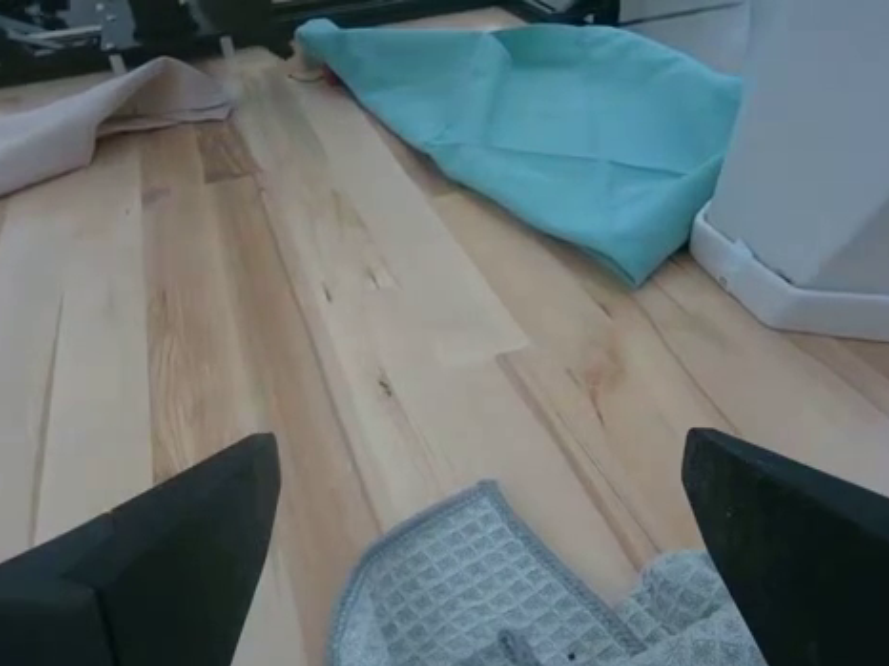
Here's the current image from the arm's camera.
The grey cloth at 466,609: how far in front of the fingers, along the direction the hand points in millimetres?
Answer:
54 mm
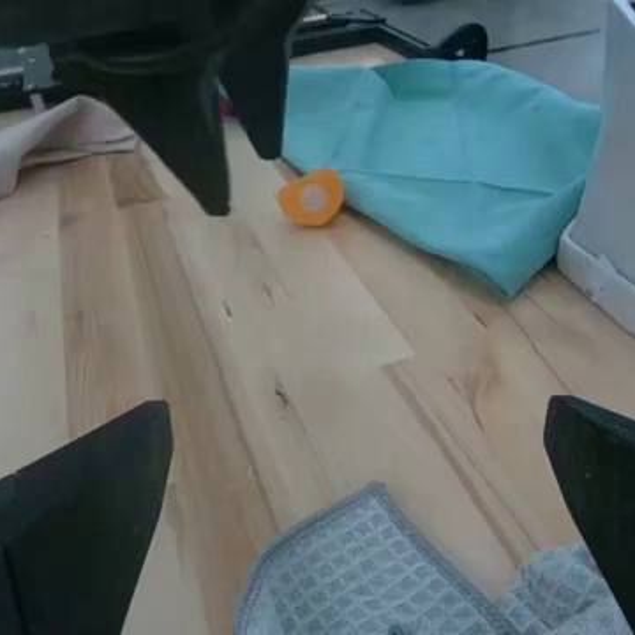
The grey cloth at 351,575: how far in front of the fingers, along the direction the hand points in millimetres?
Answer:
59 mm
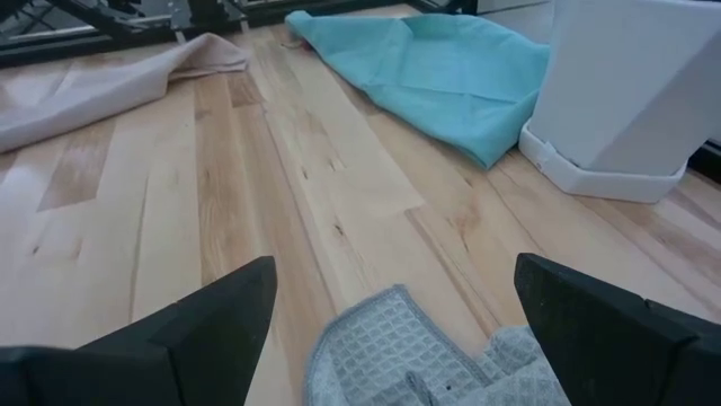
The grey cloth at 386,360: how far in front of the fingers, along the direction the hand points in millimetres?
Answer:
53 mm
